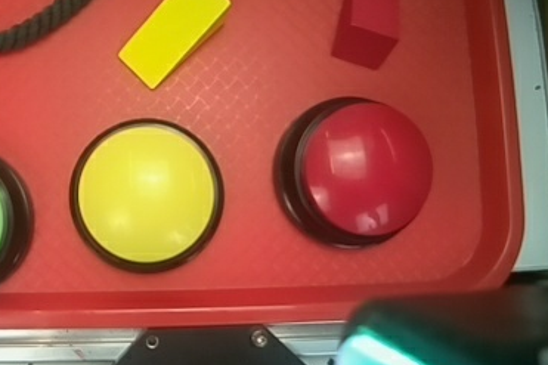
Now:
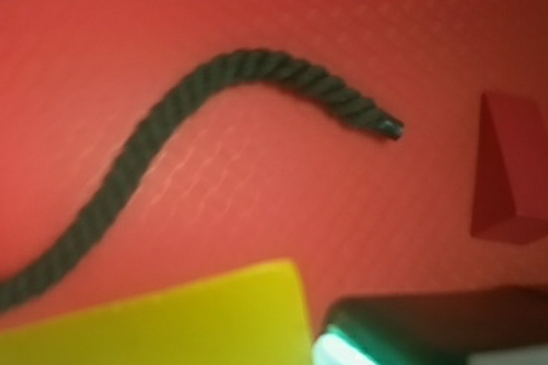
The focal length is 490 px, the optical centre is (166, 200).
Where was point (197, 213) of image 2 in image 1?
[133, 13]
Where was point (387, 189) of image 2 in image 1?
[271, 16]
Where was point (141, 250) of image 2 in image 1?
[92, 31]
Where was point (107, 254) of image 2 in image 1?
[69, 31]
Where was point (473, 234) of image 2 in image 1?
[333, 55]
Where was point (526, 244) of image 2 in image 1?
[381, 75]
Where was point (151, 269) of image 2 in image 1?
[97, 45]
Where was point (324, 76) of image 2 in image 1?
out of view
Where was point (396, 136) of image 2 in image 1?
out of view
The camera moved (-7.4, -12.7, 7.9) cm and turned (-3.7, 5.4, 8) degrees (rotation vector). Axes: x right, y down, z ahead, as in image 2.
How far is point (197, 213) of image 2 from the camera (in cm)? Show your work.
Same point in image 1: (133, 13)
Lens distortion: small
Without the rotation = (133, 13) rotated by (3.7, -5.4, -8) degrees = (56, -17)
Parallax in y = -17 − 213 = -230 px
Pixels from centre = -17 − 200 = -217 px
Depth = (focal length × move down − pixels from centre × move ahead) / parallax = (490 × (-12.7) − (-217) × 7.9) / (-230) = (-6223 − (-1714.3)) / (-230) = -4508.7 / (-230) = 19.6 cm
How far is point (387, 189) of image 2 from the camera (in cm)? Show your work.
Same point in image 1: (271, 16)
Lens distortion: small
Without the rotation = (271, 16) rotated by (3.7, -5.4, -8) degrees = (197, -28)
Parallax in y = -28 − 189 = -217 px
Pixels from centre = -28 − 200 = -228 px
Depth = (focal length × move down − pixels from centre × move ahead) / parallax = (490 × (-12.7) − (-228) × 7.9) / (-217) = (-6223 − (-1801.2)) / (-217) = -4421.8 / (-217) = 20.4 cm
